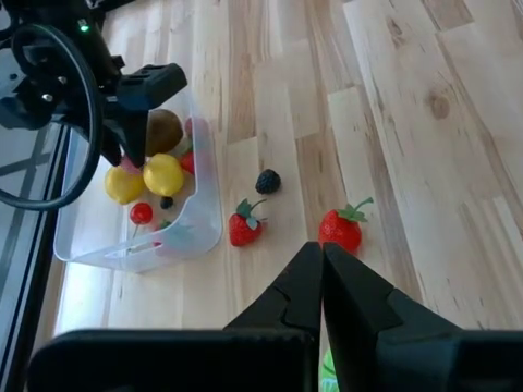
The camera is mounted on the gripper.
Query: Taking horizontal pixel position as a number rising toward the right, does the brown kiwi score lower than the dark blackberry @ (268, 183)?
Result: yes
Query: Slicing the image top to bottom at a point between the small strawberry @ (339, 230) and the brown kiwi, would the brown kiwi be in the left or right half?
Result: left
